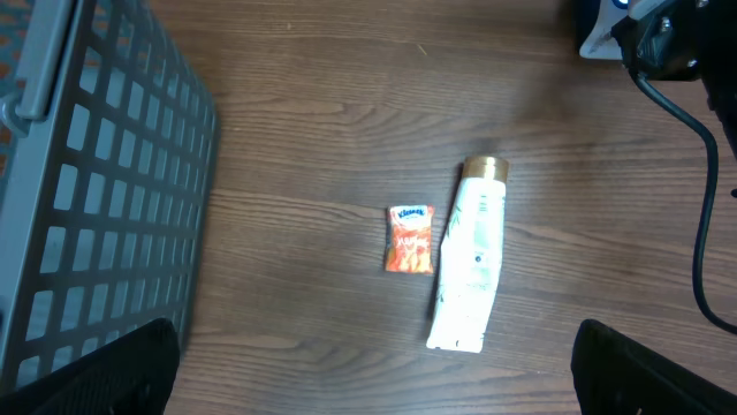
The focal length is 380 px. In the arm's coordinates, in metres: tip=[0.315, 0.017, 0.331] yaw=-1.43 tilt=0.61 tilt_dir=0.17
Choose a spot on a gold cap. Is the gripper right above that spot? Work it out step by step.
Gold cap: at (481, 166)
Spot straight below the gripper: (375, 282)
Gap right in the image ≈ 0.117 m
Gap up in the image ≈ 0.127 m
Image right, in the arm's axes = (cos(yaw), sin(yaw)) = (cos(-1.43), sin(-1.43)) = (0.140, -0.990)
Image up, in the arm's axes = (-sin(yaw), cos(yaw)) = (0.990, 0.140)
Move = gap right × image right + gap up × image up = 0.117 × (0.140, -0.990) + 0.127 × (0.990, 0.140) = (0.142, -0.098) m
New position = tip + move = (0.315, 0.017) + (0.142, -0.098) = (0.457, -0.081) m
Length of the move = √(0.142² + (-0.098)²) = 0.173 m
Lined up (within 0.02 m)? 0.173 ≥ 0.02, so no
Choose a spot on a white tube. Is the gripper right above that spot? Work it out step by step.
White tube: at (475, 234)
Spot straight below the gripper: (375, 282)
Gap right in the image ≈ 0.106 m
Gap up in the image ≈ 0.053 m
Image right, in the arm's axes = (cos(yaw), sin(yaw)) = (cos(-1.43), sin(-1.43)) = (0.140, -0.990)
Image up, in the arm's axes = (-sin(yaw), cos(yaw)) = (0.990, 0.140)
Move = gap right × image right + gap up × image up = 0.106 × (0.140, -0.990) + 0.053 × (0.990, 0.140) = (0.067, -0.098) m
New position = tip + move = (0.315, 0.017) + (0.067, -0.098) = (0.382, -0.081) m
Length of the move = √(0.067² + (-0.098)²) = 0.119 m
Lined up (within 0.02 m)? 0.119 ≥ 0.02, so no
